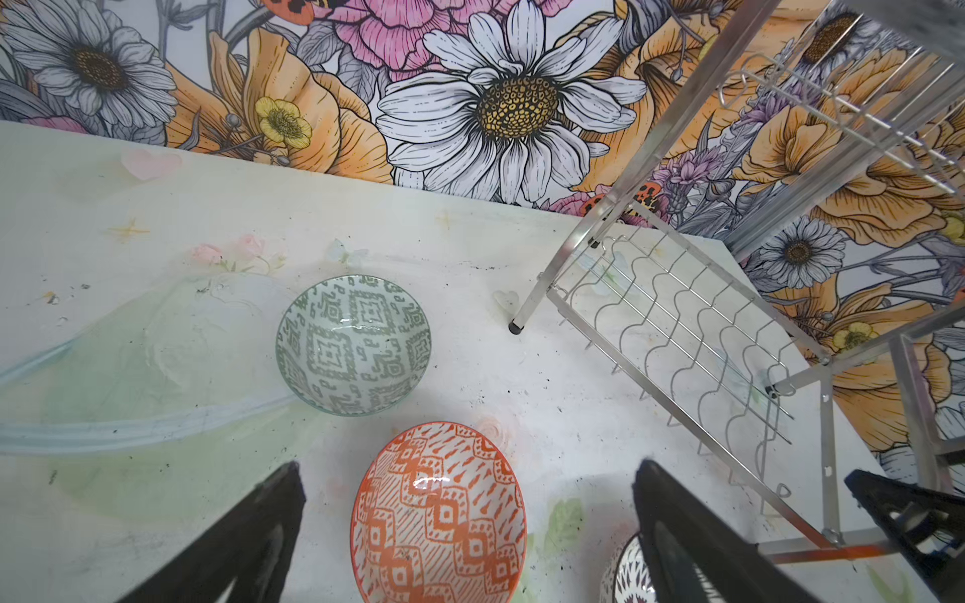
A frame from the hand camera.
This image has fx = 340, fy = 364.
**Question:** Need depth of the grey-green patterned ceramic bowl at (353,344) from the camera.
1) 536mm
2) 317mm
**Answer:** 2

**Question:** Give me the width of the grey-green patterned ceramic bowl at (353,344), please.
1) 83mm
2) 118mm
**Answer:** 2

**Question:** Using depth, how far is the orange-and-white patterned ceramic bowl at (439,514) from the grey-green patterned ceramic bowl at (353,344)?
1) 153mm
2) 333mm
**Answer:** 1

